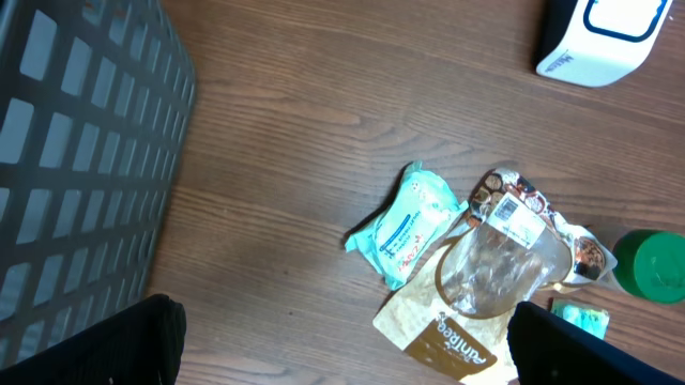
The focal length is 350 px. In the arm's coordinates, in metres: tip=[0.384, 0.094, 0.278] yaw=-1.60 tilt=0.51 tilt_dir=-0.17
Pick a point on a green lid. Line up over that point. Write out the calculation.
Green lid: pixel (650, 250)
Where the gripper would land: (321, 236)
Offset right in the image ≈ 0.297 m
Offset up in the image ≈ -0.006 m
Image right, in the arm's axes = (cos(yaw), sin(yaw)) = (cos(-1.60), sin(-1.60)) = (-0.029, -1.000)
Image up, in the arm's axes = (-sin(yaw), cos(yaw)) = (1.000, -0.029)
Move = offset right × image right + offset up × image up = 0.297 × (-0.029, -1.000) + (-0.006) × (1.000, -0.029) = (-0.015, -0.297) m
Target = tip + move = (0.384, 0.094) + (-0.015, -0.297) = (0.369, -0.203) m
Distance to move = √((-0.015)² + (-0.297)²) = 0.297 m
Lined up already (within 0.02 m)? 0.297 ≥ 0.02, so no
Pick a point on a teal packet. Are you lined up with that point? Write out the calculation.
Teal packet: pixel (396, 236)
Where the gripper would land: (321, 236)
Offset right in the image ≈ 0.075 m
Offset up in the image ≈ 0.002 m
Image right, in the arm's axes = (cos(yaw), sin(yaw)) = (cos(-1.60), sin(-1.60)) = (-0.029, -1.000)
Image up, in the arm's axes = (-sin(yaw), cos(yaw)) = (1.000, -0.029)
Move = offset right × image right + offset up × image up = 0.075 × (-0.029, -1.000) + 0.002 × (1.000, -0.029) = (0.000, -0.075) m
Target = tip + move = (0.384, 0.094) + (0.000, -0.075) = (0.384, 0.019) m
Distance to move = √(0.000² + (-0.075)²) = 0.075 m
Lined up (within 0.02 m)? 0.075 ≥ 0.02, so no
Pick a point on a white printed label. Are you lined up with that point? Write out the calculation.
White printed label: pixel (512, 218)
Where the gripper would land: (321, 236)
Offset right in the image ≈ 0.193 m
Offset up in the image ≈ 0.022 m
Image right, in the arm's axes = (cos(yaw), sin(yaw)) = (cos(-1.60), sin(-1.60)) = (-0.029, -1.000)
Image up, in the arm's axes = (-sin(yaw), cos(yaw)) = (1.000, -0.029)
Move = offset right × image right + offset up × image up = 0.193 × (-0.029, -1.000) + 0.022 × (1.000, -0.029) = (0.016, -0.194) m
Target = tip + move = (0.384, 0.094) + (0.016, -0.194) = (0.400, -0.100) m
Distance to move = √(0.016² + (-0.194)²) = 0.195 m
Lined up (within 0.02 m)? 0.195 ≥ 0.02, so no
